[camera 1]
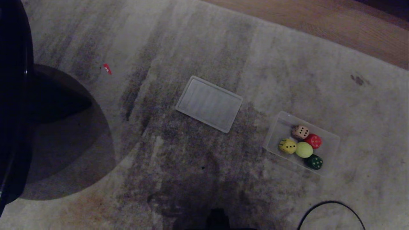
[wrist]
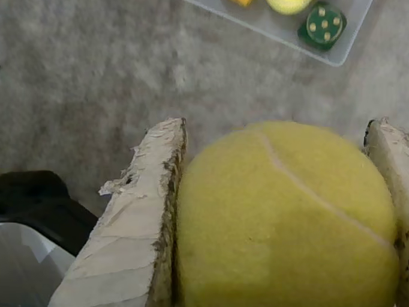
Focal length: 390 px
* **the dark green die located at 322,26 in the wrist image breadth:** 5 cm
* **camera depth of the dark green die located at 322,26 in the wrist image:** 48 cm
